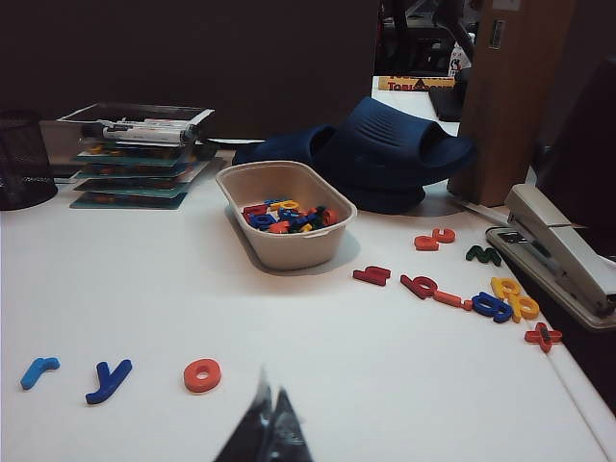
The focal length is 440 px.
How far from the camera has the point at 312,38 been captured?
0.633 metres

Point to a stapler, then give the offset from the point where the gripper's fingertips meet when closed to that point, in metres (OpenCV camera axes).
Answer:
[564,244], offset (0.223, -0.024, 0.279)

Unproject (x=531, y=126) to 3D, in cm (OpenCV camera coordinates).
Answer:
(25.6, -12.1, 51.5)

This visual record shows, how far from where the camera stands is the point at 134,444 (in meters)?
0.258

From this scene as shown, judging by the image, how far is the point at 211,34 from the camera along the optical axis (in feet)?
2.072

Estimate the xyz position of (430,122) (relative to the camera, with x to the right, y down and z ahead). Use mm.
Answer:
(140, -127, 522)

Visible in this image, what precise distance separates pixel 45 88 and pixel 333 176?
476mm

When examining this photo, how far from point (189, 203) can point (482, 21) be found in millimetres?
404

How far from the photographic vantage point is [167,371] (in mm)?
308

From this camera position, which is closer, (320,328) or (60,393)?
(60,393)

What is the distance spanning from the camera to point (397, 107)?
1.009 meters

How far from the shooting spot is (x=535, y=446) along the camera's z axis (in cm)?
26.0

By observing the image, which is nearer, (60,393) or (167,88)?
(60,393)

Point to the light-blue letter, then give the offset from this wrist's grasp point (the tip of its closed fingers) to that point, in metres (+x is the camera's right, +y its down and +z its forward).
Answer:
(39, 371), offset (-0.179, 0.060, 0.205)

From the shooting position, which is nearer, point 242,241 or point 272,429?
point 272,429

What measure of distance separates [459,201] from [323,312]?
0.278 m

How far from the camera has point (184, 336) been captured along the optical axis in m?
0.339

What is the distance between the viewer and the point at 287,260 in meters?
0.402

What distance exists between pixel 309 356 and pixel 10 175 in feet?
1.409
